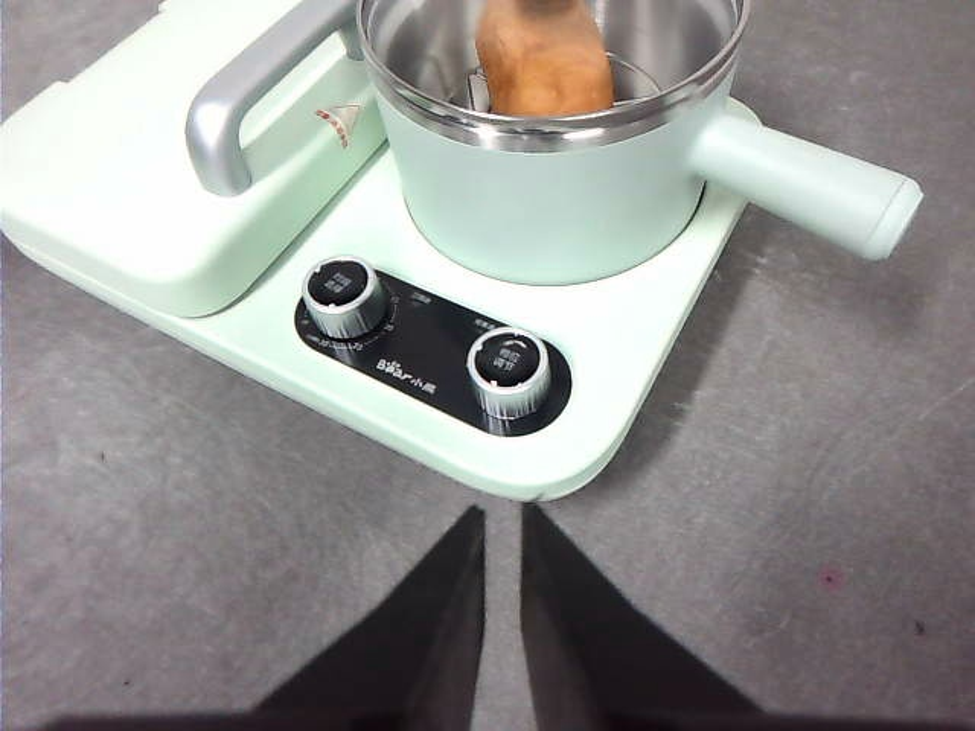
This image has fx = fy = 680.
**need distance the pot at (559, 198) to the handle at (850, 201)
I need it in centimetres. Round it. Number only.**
11

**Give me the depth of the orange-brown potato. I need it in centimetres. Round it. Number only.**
28

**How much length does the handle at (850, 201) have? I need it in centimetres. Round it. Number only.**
8

